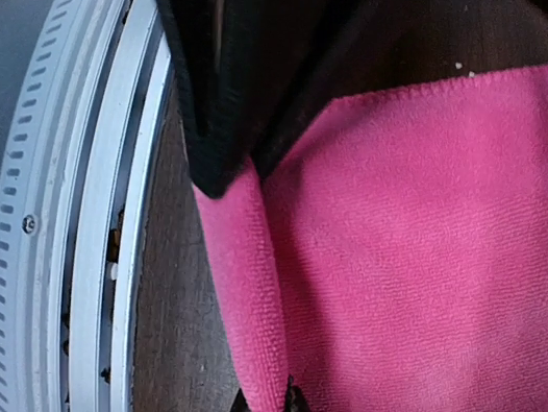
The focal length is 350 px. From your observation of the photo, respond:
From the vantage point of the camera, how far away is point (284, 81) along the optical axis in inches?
2.86

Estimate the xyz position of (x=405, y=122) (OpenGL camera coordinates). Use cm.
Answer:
(4.2, 2.7, -10.6)

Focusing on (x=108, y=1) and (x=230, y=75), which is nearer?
(x=230, y=75)

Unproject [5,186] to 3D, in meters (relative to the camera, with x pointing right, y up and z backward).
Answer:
(-0.166, 0.013, -0.175)

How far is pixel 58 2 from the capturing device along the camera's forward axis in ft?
0.631

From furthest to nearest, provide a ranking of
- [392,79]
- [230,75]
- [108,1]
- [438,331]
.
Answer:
[108,1] > [392,79] > [438,331] > [230,75]

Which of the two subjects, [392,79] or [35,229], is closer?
[392,79]

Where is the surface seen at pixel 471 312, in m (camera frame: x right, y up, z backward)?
(0.059, -0.031, -0.090)

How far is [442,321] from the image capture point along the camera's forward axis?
0.303ft

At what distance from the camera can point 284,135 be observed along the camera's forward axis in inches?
3.54

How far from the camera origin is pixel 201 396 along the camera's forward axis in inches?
4.80

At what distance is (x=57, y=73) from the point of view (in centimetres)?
17.4

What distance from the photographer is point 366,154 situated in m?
0.108

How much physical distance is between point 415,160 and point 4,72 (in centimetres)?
28.2

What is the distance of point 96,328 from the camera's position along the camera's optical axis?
0.464 ft

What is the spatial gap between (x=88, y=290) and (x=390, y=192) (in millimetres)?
136

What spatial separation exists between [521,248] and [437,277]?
2.9 cm

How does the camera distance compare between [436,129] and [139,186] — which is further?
[139,186]

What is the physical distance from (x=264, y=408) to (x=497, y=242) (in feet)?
0.264

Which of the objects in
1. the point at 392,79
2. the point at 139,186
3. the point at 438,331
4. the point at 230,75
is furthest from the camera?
the point at 139,186

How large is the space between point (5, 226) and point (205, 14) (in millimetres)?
177

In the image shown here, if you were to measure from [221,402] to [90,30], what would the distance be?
20.7cm

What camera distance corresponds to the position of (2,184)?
177 mm
